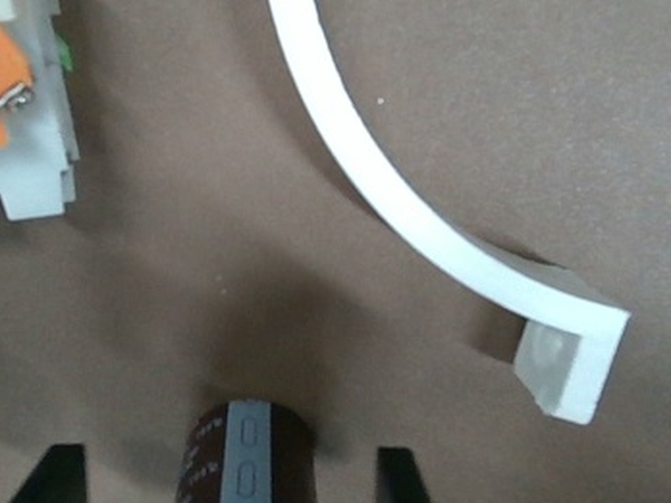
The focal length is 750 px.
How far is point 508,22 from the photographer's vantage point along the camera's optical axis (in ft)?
0.48

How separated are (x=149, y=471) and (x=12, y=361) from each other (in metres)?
0.04

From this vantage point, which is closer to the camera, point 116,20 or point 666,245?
point 116,20

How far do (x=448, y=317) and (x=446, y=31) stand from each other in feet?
0.20

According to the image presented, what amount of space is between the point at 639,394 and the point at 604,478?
23mm

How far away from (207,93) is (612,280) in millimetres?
95

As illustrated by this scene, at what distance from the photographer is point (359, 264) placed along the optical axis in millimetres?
161

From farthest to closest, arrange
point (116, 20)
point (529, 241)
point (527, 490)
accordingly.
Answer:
1. point (527, 490)
2. point (529, 241)
3. point (116, 20)

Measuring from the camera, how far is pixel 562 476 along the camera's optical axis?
0.600ft

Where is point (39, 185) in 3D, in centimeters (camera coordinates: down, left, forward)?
(-1.1, 5.2, 12.7)

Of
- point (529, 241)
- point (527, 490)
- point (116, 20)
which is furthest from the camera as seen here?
point (527, 490)

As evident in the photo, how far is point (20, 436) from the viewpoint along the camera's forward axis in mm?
168

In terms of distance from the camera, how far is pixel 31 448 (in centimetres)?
16.9

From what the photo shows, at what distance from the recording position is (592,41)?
149 millimetres

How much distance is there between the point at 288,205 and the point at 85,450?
2.86 inches

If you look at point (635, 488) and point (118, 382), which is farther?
point (635, 488)

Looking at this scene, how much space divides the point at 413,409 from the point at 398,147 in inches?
2.40

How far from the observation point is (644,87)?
0.15 meters

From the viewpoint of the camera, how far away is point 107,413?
0.550ft

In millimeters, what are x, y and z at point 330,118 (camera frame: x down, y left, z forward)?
(-22, 1, 124)

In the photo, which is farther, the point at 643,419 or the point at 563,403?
the point at 643,419

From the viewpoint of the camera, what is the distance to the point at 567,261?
0.540 feet

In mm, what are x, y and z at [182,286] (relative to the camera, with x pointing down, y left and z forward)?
(7, 33, 159)
